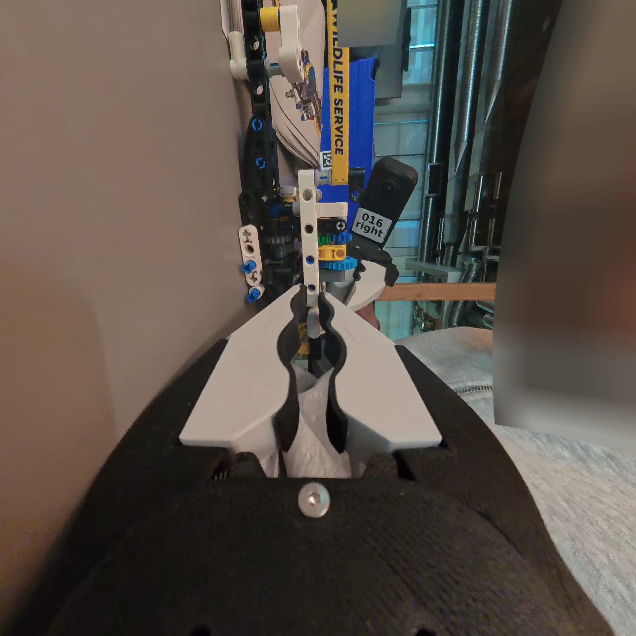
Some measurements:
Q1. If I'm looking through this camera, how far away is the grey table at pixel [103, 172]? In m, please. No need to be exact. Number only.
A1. 0.06

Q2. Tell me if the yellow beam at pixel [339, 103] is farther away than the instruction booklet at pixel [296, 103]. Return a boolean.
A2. false

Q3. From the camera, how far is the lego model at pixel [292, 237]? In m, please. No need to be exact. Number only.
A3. 0.15

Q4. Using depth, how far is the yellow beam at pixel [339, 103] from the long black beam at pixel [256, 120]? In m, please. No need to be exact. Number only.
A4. 0.04

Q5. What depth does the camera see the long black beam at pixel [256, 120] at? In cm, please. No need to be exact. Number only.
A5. 13

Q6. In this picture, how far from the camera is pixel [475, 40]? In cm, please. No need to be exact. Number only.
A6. 407

